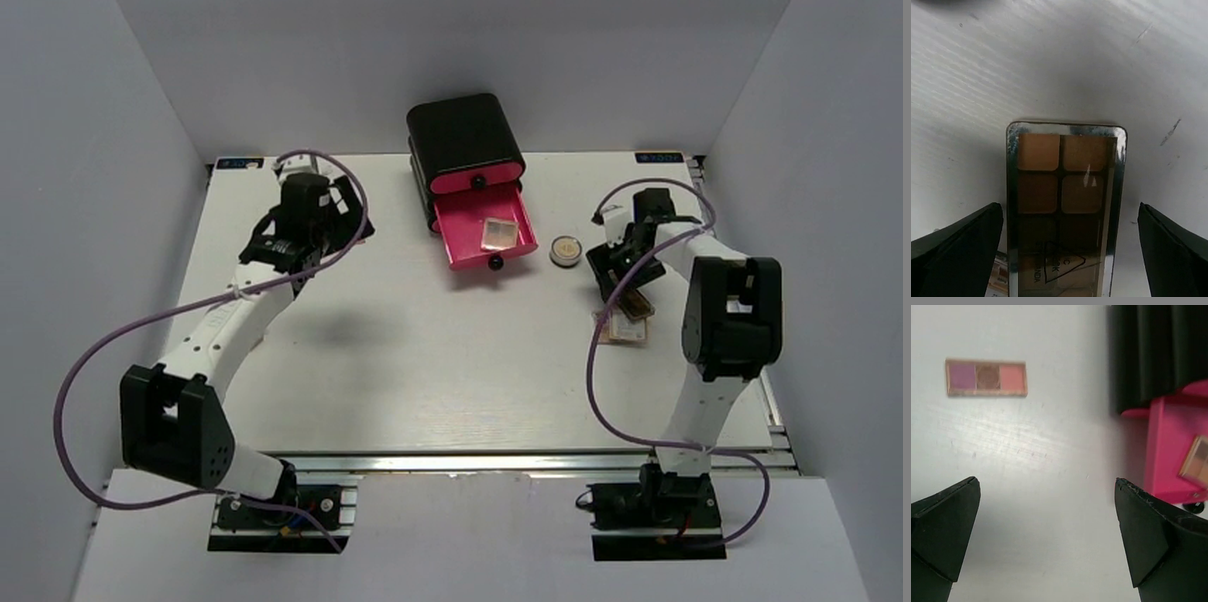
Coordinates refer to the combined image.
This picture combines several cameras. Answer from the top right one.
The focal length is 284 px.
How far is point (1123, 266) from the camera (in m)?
0.18
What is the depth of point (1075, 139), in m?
0.12
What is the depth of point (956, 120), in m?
0.13
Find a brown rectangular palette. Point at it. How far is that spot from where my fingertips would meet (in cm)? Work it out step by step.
Where the fingertips would meet: pixel (1069, 209), depth ≈ 14.9 cm
Brown rectangular palette: pixel (1063, 188), depth ≈ 12.9 cm
Ahead = object depth - fingertip depth = 12.9 - 14.9 = -2.0 cm
Right of the fingertips ≈ -0.2 cm
Down from the fingertips ≈ -1.2 cm
Straight-line distance = √(ahead² + right² + down²) = √((-2.0)² + (-0.2)² + (-1.2)²) = 2.3 cm
